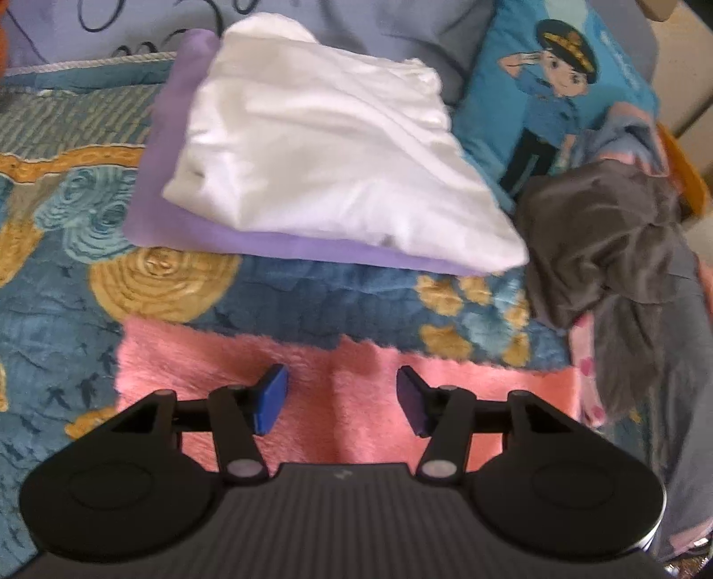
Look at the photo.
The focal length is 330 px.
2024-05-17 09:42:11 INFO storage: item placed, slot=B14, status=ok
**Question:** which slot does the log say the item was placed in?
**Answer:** the log says it was placed in slot B14.

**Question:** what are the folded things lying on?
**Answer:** a patterned fabric cover

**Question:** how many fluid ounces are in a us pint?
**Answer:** there are 16 us fluid ounces in a us pint.

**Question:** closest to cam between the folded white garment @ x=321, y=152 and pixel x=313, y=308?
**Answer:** folded white garment @ x=321, y=152

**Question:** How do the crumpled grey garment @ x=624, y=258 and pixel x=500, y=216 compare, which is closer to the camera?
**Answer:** pixel x=500, y=216

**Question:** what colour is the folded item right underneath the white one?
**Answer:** it's a light purple.

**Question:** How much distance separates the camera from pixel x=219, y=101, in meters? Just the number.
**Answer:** 0.144

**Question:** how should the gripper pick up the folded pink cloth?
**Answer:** pinch it gently by a folded edge and lift slowly so it doesn't come unfolded.

